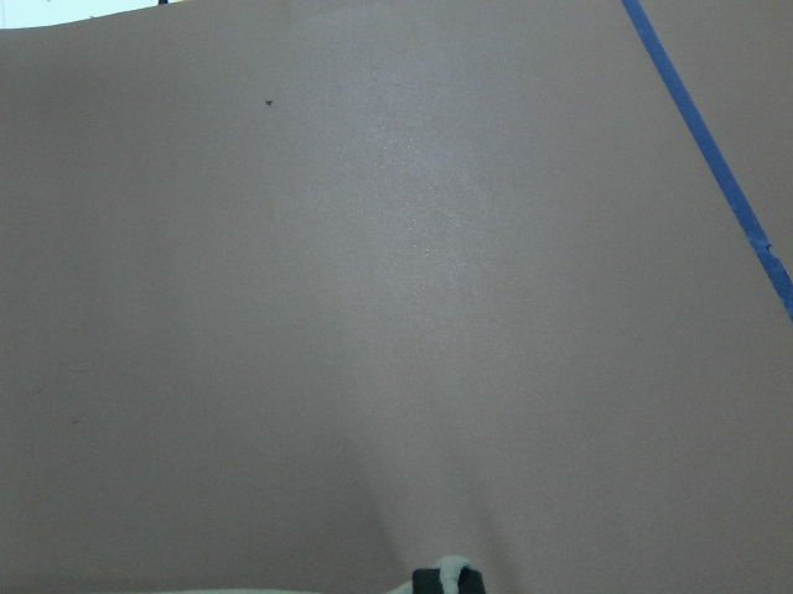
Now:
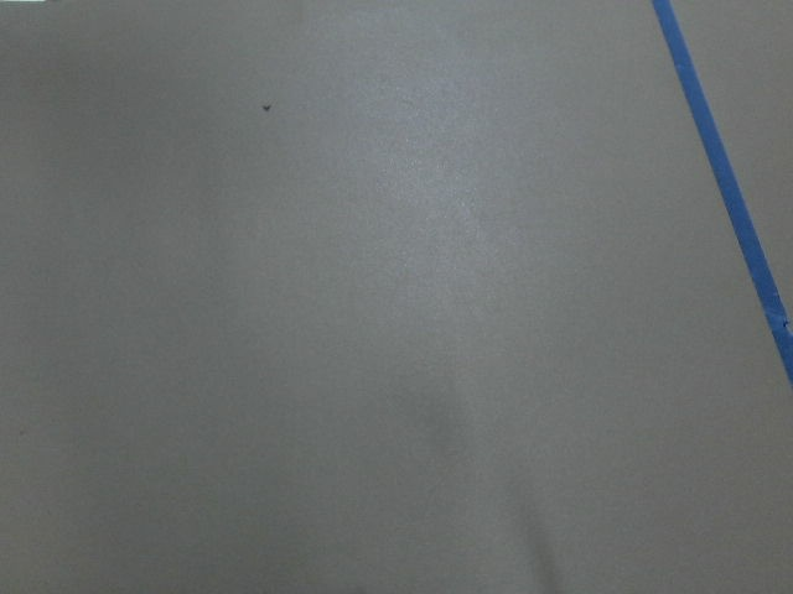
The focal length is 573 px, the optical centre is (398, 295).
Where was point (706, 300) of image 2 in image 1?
[694, 234]
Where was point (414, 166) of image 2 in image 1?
[412, 141]
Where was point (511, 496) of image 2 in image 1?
[539, 428]
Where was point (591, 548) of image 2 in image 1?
[620, 467]
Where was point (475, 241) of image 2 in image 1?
[477, 203]
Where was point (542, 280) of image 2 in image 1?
[542, 231]
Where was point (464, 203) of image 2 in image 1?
[462, 170]
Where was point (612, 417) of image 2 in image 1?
[623, 347]
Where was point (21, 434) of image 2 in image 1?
[74, 420]
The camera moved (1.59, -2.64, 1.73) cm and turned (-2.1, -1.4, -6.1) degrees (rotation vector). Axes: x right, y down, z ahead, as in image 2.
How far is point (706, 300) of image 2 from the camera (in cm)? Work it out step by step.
Same point in image 1: (694, 234)
Lens distortion: small
Without the rotation = (694, 234) rotated by (2.1, 1.4, 6.1) degrees = (719, 245)
Disparity in y = 245 - 300 = -55 px
Pixels from centre = 245 - 295 = -50 px
Depth = (focal length * move down - pixels from centre * move ahead) / disparity = (573 * (-2.64) - (-50) * 1.73) / (-55) = (-1512.72 - (-86.5)) / (-55) = -1426.22 / (-55) = 25.9 cm
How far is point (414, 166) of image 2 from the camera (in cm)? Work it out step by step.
Same point in image 1: (412, 141)
Lens distortion: small
Without the rotation = (412, 141) rotated by (2.1, 1.4, 6.1) degrees = (444, 121)
Disparity in y = 121 - 166 = -45 px
Pixels from centre = 121 - 295 = -174 px
Depth = (focal length * move down - pixels from centre * move ahead) / disparity = (573 * (-2.64) - (-174) * 1.73) / (-45) = (-1512.72 - (-301.02)) / (-45) = -1211.7 / (-45) = 26.9 cm
